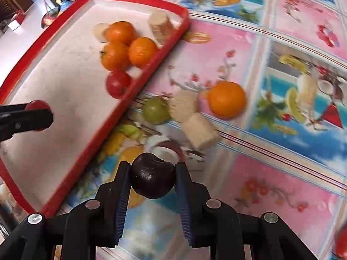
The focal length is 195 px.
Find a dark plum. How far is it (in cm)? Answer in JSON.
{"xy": [152, 176], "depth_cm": 10.5}
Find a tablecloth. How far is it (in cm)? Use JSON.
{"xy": [287, 178], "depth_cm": 13.6}
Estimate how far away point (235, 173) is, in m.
0.15
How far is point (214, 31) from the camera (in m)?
0.22
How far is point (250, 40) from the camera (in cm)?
20.3
